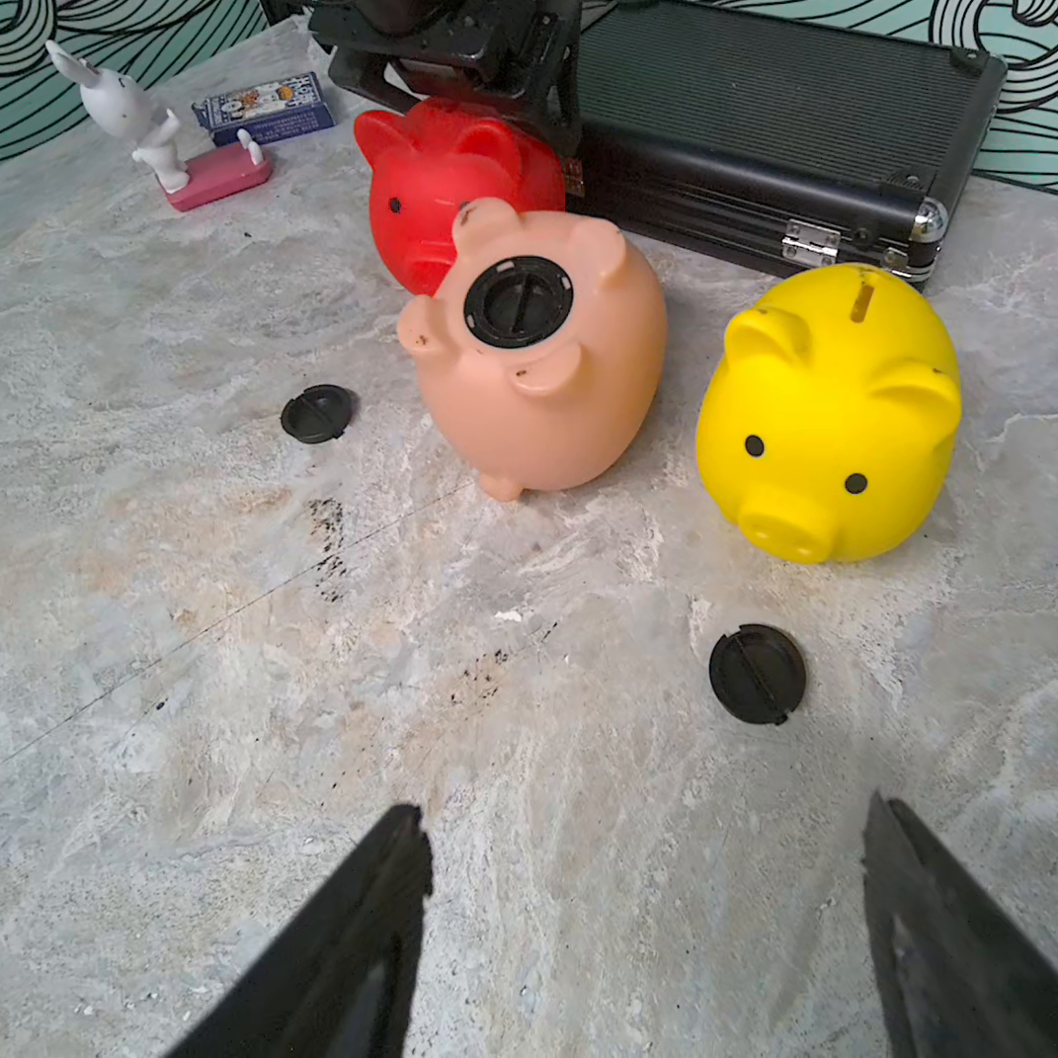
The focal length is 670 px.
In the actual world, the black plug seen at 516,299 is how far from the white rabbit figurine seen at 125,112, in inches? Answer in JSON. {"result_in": 14.0}
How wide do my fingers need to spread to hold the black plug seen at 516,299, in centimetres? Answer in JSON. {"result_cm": 4.4}
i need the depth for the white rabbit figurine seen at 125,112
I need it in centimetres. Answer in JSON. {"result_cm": 42.9}
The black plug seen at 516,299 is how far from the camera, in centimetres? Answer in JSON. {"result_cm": 26.8}
